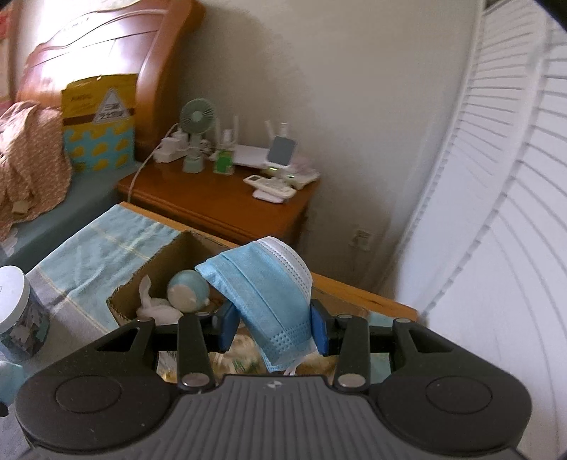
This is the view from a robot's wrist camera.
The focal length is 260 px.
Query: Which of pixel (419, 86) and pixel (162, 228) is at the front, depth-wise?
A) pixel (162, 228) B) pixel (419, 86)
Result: A)
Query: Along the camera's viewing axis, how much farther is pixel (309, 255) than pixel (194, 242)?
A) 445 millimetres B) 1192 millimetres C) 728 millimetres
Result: C)
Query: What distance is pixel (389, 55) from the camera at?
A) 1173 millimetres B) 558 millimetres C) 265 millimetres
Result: B)
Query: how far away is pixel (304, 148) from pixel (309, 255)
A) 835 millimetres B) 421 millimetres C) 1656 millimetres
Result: B)
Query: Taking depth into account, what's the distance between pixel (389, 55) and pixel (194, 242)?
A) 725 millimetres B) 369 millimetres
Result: A)
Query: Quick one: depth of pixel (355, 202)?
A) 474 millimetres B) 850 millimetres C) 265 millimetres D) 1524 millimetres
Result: B)
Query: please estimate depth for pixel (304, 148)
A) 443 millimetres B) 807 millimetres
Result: B)
